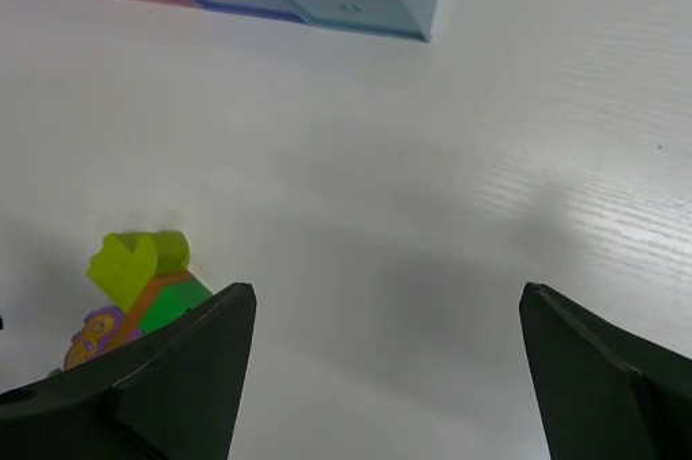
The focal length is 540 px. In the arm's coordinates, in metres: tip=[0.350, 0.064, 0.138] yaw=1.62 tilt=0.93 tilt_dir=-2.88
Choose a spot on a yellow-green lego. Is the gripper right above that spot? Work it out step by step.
Yellow-green lego: at (131, 257)
Going straight down, the gripper lands at: (463, 267)
Error right in the picture ≈ -0.192 m
Error up in the picture ≈ 0.005 m
Picture right, in the arm's axes = (cos(yaw), sin(yaw)) = (cos(1.62), sin(1.62)) = (-0.049, 0.999)
Picture up, in the arm's axes = (-sin(yaw), cos(yaw)) = (-0.999, -0.049)
Move = error right × picture right + error up × picture up = -0.192 × (-0.049, 0.999) + 0.005 × (-0.999, -0.049) = (0.004, -0.192) m
Target = tip + move = (0.350, 0.064) + (0.004, -0.192) = (0.354, -0.128) m
Distance to move = √(0.004² + (-0.192)²) = 0.192 m
Lined up (within 0.02 m)? 0.192 ≥ 0.02, so no
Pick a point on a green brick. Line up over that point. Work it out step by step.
Green brick: at (183, 297)
Going straight down, the gripper lands at: (463, 267)
Error right in the picture ≈ -0.161 m
Error up in the picture ≈ -0.017 m
Picture right, in the arm's axes = (cos(yaw), sin(yaw)) = (cos(1.62), sin(1.62)) = (-0.049, 0.999)
Picture up, in the arm's axes = (-sin(yaw), cos(yaw)) = (-0.999, -0.049)
Move = error right × picture right + error up × picture up = -0.161 × (-0.049, 0.999) + (-0.017) × (-0.999, -0.049) = (0.025, -0.160) m
Target = tip + move = (0.350, 0.064) + (0.025, -0.160) = (0.375, -0.096) m
Distance to move = √(0.025² + (-0.160)²) = 0.162 m
Lined up before moving (within 0.02 m)? 0.162 ≥ 0.02, so no
